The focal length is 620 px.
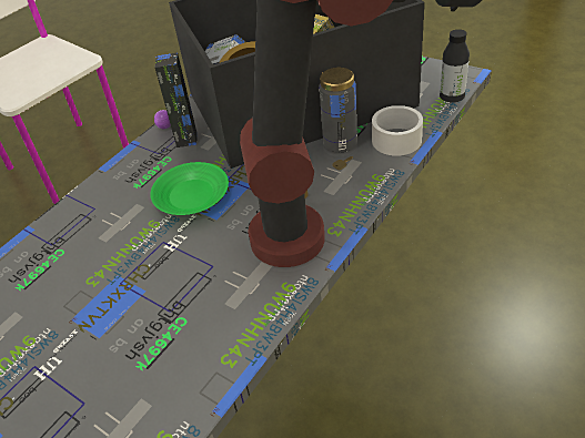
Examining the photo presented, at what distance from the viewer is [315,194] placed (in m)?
1.11

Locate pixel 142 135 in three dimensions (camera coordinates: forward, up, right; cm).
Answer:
(128.8, 17.6, -31.6)

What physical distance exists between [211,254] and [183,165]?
22.8 cm

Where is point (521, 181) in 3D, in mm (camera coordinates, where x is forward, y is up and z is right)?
(2287, 135, 805)

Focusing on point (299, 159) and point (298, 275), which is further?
point (298, 275)

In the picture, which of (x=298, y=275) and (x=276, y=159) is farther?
(x=298, y=275)

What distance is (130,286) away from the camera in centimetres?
98.9

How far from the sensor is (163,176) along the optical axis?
1.15 metres

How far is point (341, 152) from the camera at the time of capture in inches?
46.48

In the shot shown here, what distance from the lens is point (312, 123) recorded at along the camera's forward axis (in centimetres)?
118.8

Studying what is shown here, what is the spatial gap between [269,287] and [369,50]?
0.48 meters

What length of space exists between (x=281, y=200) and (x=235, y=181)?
10.74 inches

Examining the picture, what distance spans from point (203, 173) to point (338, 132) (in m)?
0.26

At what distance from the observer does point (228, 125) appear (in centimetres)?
111.6

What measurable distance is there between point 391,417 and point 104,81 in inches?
63.49

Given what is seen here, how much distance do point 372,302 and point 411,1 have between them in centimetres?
104.8

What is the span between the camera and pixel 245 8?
1.30 metres

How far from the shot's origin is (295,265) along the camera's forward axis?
3.230 feet

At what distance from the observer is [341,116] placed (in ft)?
3.67

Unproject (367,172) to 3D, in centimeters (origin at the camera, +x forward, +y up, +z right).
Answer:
(113.6, 8.4, 13.5)
